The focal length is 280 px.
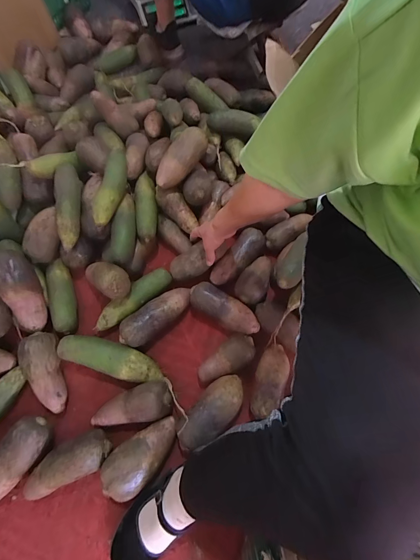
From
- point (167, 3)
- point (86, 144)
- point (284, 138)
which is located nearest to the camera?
point (284, 138)

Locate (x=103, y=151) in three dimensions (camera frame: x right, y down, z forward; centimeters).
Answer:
(-26.0, -31.5, 68.2)

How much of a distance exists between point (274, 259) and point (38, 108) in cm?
83.1

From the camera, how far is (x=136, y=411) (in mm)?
522

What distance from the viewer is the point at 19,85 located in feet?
2.842

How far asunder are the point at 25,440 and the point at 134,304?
12.43 inches

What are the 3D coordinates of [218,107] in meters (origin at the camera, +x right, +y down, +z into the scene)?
(0.025, -0.530, 0.854)

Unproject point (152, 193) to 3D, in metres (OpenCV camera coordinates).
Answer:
(-0.143, -0.215, 0.691)

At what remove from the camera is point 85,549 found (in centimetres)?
49.7

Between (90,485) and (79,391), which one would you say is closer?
(90,485)

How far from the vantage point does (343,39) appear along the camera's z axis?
0.174 m

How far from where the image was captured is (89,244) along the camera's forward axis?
0.685m

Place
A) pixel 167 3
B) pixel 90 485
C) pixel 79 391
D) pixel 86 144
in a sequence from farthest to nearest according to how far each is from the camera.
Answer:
pixel 167 3 > pixel 86 144 > pixel 79 391 > pixel 90 485

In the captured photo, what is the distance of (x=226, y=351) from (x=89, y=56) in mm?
1226

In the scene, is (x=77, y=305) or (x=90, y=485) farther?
(x=77, y=305)

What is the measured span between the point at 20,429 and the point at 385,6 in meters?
0.710

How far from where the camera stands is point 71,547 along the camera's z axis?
49.9 centimetres

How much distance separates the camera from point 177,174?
0.664 m

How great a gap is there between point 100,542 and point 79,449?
0.175 m

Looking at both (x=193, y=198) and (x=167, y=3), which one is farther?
(x=167, y=3)

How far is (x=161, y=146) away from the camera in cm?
70.5

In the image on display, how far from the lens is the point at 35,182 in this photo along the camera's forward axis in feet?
2.248

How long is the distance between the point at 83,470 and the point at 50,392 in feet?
0.539
